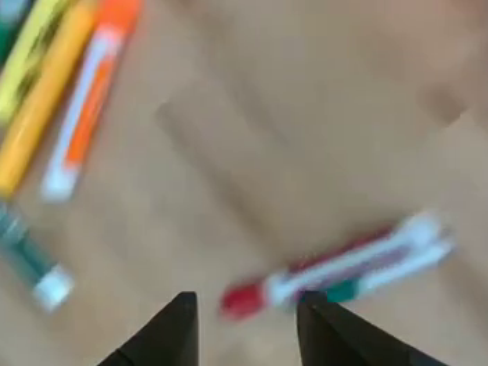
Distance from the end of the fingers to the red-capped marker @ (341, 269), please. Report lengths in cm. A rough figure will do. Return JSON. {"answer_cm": 16}
